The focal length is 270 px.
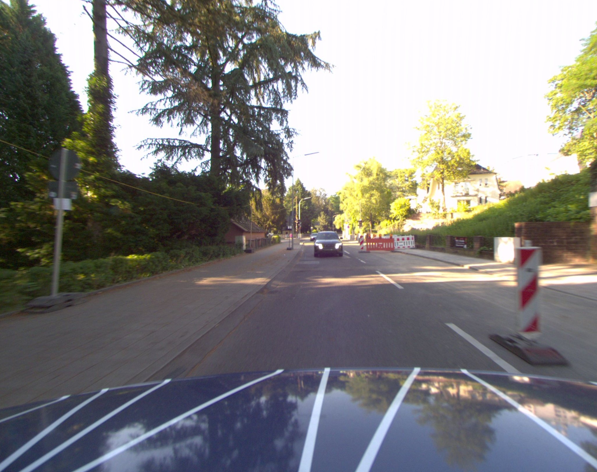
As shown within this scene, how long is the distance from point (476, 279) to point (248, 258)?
12.0 m

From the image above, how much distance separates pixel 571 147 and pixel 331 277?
157 feet

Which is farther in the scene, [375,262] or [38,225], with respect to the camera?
[375,262]

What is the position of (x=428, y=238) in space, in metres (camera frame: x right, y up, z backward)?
(9.58, -0.15, -18.37)

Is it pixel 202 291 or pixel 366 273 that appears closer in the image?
pixel 202 291

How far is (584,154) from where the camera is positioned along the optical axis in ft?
101

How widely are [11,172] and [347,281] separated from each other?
25107 millimetres

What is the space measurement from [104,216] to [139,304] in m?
4.58

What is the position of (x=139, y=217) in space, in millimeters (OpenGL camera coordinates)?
(-5333, 629, -9798)

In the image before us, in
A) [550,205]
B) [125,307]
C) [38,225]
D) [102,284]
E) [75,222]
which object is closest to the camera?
[125,307]

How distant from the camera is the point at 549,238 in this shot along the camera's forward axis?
9.26 m

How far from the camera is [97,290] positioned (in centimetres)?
714

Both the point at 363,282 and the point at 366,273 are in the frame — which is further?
the point at 366,273

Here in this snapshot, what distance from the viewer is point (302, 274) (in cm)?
1081

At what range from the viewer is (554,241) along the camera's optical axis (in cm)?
919

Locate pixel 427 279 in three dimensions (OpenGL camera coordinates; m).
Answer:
(4.26, -1.43, -8.23)

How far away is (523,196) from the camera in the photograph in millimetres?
18333

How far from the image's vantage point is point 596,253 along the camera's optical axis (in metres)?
8.45

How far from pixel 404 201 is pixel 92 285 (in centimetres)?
4001

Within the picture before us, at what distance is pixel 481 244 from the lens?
12520mm

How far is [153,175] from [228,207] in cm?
390

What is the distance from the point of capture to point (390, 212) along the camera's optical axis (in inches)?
1780

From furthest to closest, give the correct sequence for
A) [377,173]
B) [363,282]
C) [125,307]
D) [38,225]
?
[377,173], [38,225], [363,282], [125,307]
